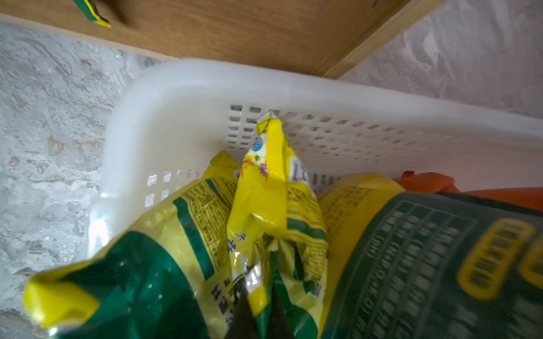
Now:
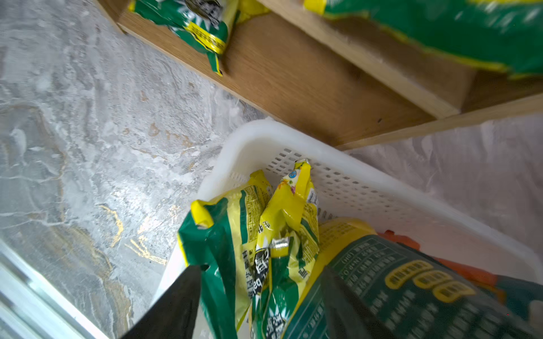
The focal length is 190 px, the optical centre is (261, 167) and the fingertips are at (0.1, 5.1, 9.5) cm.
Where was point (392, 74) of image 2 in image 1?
out of view
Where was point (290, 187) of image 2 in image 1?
[258, 166]
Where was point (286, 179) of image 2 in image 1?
[249, 157]
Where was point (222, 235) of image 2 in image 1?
[164, 283]
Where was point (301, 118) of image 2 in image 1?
[258, 59]
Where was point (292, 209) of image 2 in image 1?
[267, 209]
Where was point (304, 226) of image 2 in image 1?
[295, 229]
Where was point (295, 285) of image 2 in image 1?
[307, 315]
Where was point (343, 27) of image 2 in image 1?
out of view
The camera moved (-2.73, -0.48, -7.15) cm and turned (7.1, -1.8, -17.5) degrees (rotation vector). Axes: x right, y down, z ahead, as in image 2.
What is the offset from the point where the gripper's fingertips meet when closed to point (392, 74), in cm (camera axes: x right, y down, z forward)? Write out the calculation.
Same point in image 1: out of view, so can't triangulate
Estimated depth: about 10.8 cm
Right of the camera: about 7.5 cm
Down from the camera: about -5.0 cm
From the fingertips = (right, down, depth) - fingertips = (7.5, -5.0, 10.8) - (0.1, 5.1, 9.5) = (7.4, -10.1, 1.3) cm
Is that point where the fingertips would close? no
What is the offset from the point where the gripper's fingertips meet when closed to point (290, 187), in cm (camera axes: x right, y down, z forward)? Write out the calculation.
Same point in image 1: (258, 166)
Lens distortion: small
Without the rotation = (258, 166) rotated by (-7.1, 1.8, 17.5) degrees = (261, 189)
Shift in x = 261 - 290 = -29 px
Pixels from centre = 261 - 261 = 0 px
Depth = (focal length * move right - pixels from centre * move ahead) / shift = (190 * (-2.73) - 0 * (-7.15)) / (-29) = (-518.7 - 0) / (-29) = -518.7 / (-29) = 17.9 cm
Right of the camera: about 2.7 cm
Down from the camera: about 1.7 cm
From the fingertips = (right, down, depth) - fingertips = (2.7, 1.7, 17.9) - (0.1, 5.1, 9.5) = (2.6, -3.4, 8.4) cm
Is that point where the fingertips would close? no
